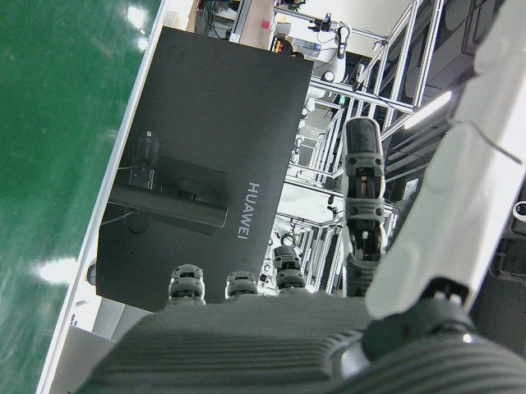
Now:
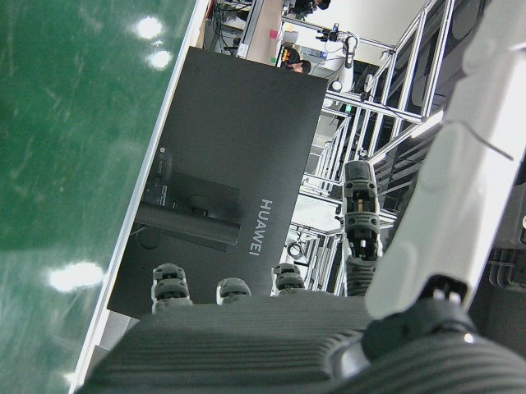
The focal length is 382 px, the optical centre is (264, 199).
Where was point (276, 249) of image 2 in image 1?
[264, 232]
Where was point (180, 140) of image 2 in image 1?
[166, 124]
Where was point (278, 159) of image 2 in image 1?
[264, 142]
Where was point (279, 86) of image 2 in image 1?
[264, 68]
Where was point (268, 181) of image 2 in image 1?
[255, 165]
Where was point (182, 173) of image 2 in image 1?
[168, 157]
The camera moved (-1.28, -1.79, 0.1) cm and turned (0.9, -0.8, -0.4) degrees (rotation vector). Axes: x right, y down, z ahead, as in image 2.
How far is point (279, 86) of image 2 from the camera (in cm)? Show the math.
In image 1: (264, 68)
Lens distortion: small
Without the rotation = (264, 68) rotated by (-0.9, 0.8, 0.4) degrees = (270, 75)
Parallax in y = 75 - 86 = -11 px
Pixels from centre = 75 - 199 = -124 px
Depth = (focal length · move down - pixels from centre · move ahead) / parallax = (382 · (-1.79) - (-124) · 0.1) / (-11) = (-683.78 - (-12.4)) / (-11) = -671.38 / (-11) = 61.0 cm
